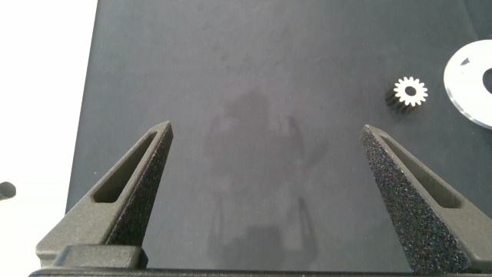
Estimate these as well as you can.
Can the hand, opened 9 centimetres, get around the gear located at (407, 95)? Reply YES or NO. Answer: YES
